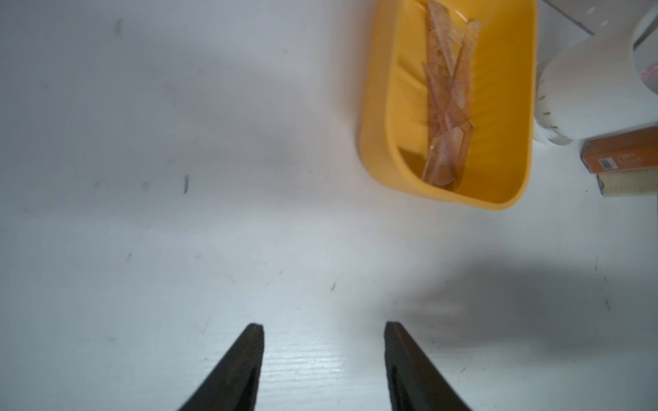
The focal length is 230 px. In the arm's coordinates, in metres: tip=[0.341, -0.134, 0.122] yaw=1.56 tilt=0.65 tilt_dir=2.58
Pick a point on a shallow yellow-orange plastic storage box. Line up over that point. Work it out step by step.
Shallow yellow-orange plastic storage box: at (508, 13)
Where the gripper would land: (277, 273)
Error right in the image ~ 0.241 m
Error up in the image ~ 0.255 m
Image right, in the arm's axes = (cos(yaw), sin(yaw)) = (cos(1.56), sin(1.56)) = (0.011, 1.000)
Image up, in the arm's axes = (-sin(yaw), cos(yaw)) = (-1.000, 0.011)
Move = error right * image right + error up * image up = 0.241 * (0.011, 1.000) + 0.255 * (-1.000, 0.011) = (-0.252, 0.244) m
Goal = tip + move = (0.341, -0.134) + (-0.252, 0.244) = (0.089, 0.110) m
Length of the move = sqrt((-0.252)**2 + 0.244**2) = 0.351 m
Already lined up (within 0.02 m)? 0.351 >= 0.02, so no
